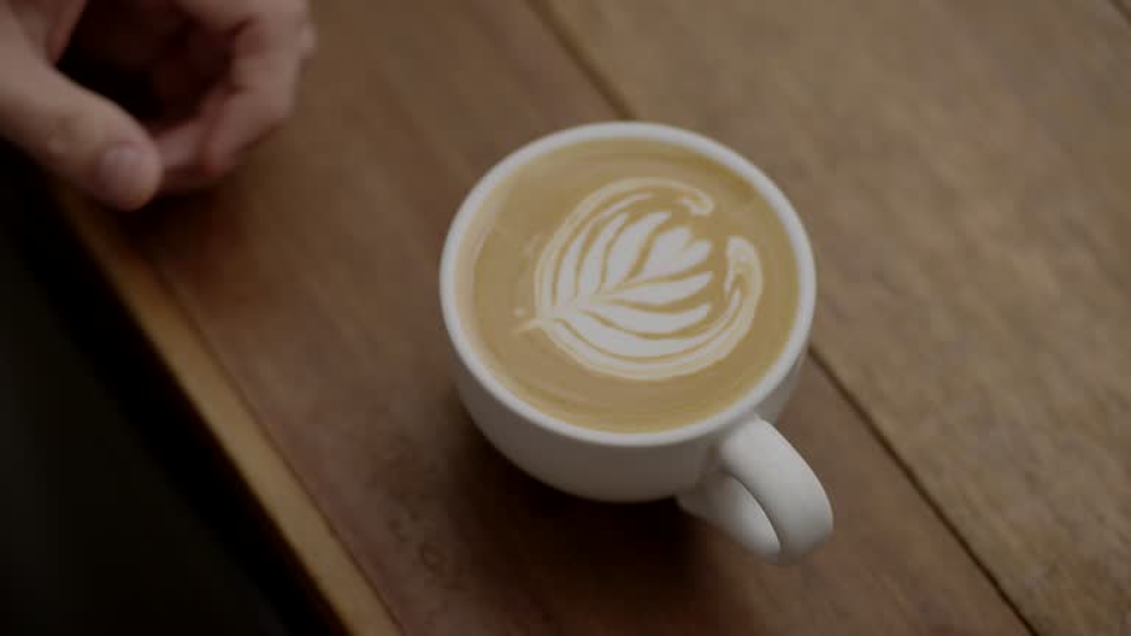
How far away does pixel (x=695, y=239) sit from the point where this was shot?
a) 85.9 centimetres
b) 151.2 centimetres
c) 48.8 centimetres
c)

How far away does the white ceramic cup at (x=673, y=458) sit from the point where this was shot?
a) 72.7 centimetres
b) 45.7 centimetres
b)

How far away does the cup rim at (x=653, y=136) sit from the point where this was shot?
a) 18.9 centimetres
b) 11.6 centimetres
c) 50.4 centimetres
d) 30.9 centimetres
c)

